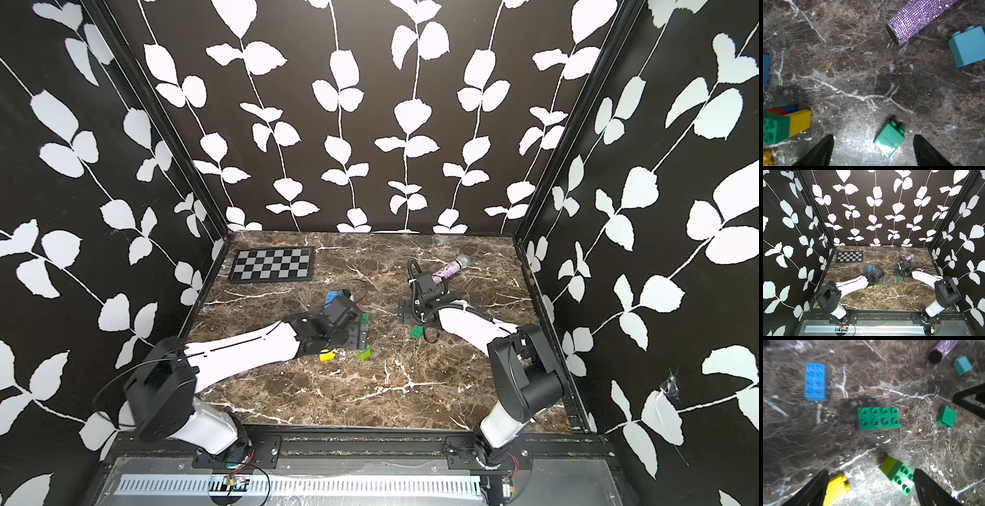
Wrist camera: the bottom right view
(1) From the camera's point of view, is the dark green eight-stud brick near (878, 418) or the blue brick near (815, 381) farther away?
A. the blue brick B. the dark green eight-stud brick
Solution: A
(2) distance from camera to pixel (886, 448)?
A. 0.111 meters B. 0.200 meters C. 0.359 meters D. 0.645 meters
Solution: B
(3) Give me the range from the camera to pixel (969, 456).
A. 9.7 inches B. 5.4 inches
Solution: A
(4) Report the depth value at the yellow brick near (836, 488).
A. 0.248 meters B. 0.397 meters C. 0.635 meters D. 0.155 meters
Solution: D
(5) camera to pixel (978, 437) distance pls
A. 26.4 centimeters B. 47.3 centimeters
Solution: A
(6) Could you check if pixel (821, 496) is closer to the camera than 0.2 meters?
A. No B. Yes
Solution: B
